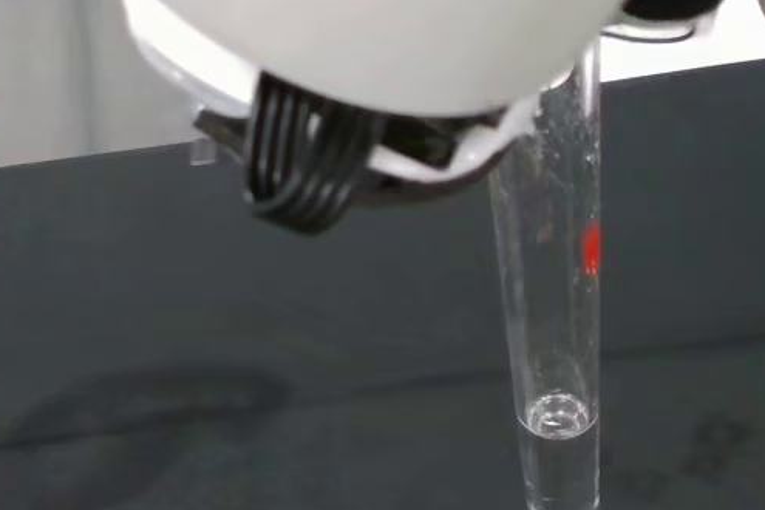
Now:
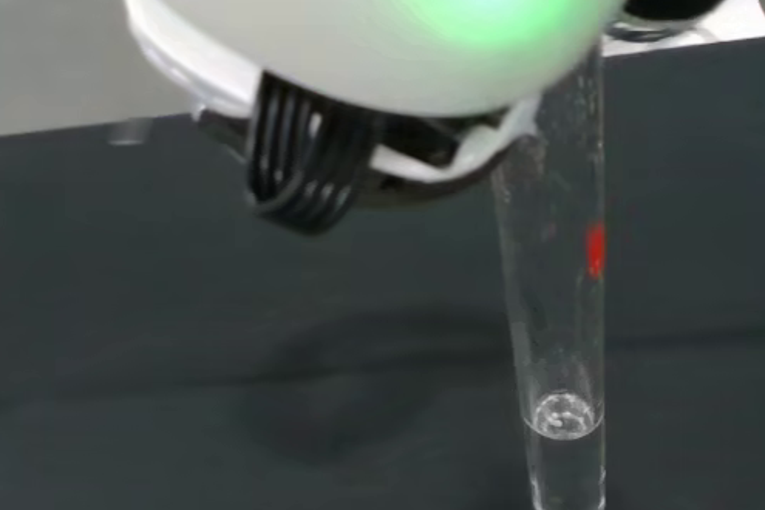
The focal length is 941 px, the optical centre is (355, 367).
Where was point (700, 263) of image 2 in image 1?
[433, 312]
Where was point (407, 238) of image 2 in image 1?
[164, 297]
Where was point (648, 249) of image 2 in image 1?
[387, 301]
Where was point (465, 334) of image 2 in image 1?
[213, 390]
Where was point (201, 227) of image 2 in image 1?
out of view
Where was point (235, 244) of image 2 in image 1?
out of view
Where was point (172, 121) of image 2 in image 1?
out of view
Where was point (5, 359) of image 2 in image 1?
out of view
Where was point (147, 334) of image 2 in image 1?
out of view
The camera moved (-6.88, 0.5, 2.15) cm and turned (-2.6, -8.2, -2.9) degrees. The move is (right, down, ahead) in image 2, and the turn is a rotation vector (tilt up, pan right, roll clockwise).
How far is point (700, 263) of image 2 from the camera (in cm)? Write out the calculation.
Match in image 1: (433, 312)
Lens distortion: small
Corrected for the turn = (433, 312) rotated by (2.6, 8.2, 2.9) degrees = (576, 275)
Parallax in x = 576 - 700 = -124 px
Pixels from centre = 576 - 355 = 221 px
Depth = (focal length · move right - pixels from centre · move ahead) / parallax = (941 · (-6.88) - 221 · 2.15) / (-124) = (-6474.08 - 475.15) / (-124) = -6949.23 / (-124) = 56.0 cm
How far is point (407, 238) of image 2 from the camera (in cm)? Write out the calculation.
Match in image 1: (164, 297)
Lens distortion: small
Corrected for the turn = (164, 297) rotated by (2.6, 8.2, 2.9) degrees = (305, 249)
Parallax in x = 305 - 407 = -102 px
Pixels from centre = 305 - 355 = -50 px
Depth = (focal length · move right - pixels from centre · move ahead) / parallax = (941 · (-6.88) - (-50) · 2.15) / (-102) = (-6474.08 - (-107.5)) / (-102) = -6366.58 / (-102) = 62.4 cm
